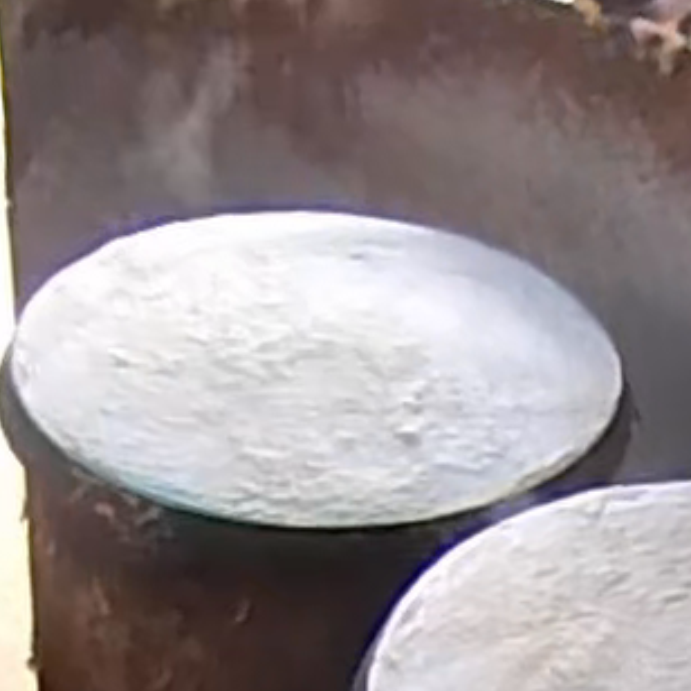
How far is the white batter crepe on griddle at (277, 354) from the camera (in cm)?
101.5
